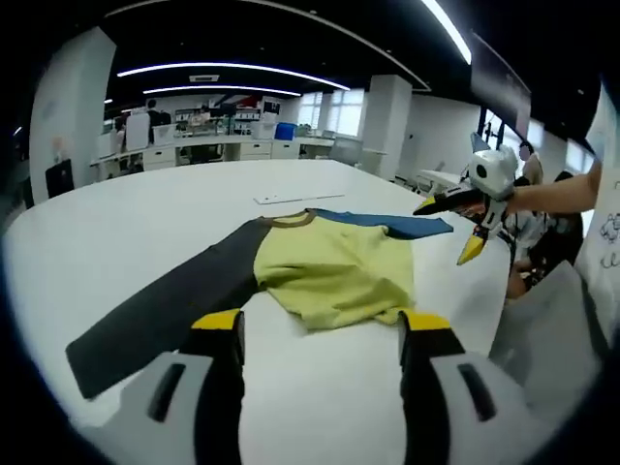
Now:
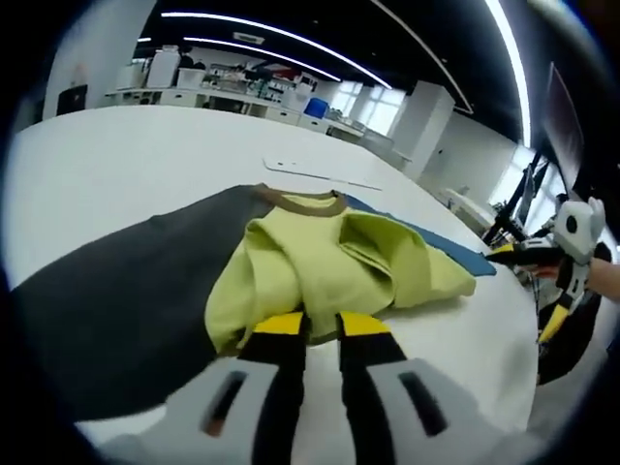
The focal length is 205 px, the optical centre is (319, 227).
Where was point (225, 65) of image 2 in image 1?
[189, 108]
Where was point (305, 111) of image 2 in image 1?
[275, 137]
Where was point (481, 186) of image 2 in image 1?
[457, 157]
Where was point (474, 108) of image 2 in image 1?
[431, 86]
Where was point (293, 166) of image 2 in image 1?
[276, 197]
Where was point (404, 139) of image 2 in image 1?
[372, 135]
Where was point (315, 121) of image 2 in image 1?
[286, 144]
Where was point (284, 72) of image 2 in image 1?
[245, 100]
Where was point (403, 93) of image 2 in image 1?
[362, 91]
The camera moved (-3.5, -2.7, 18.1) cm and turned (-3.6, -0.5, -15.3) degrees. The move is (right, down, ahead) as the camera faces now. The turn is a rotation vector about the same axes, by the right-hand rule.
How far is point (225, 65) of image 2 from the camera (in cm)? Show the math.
In image 1: (189, 108)
Lens distortion: too large to triangulate
Depth by eye ≈ 400.8 cm
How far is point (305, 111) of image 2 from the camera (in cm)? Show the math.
In image 1: (275, 137)
Lens distortion: too large to triangulate
Depth by eye ≈ 228.9 cm
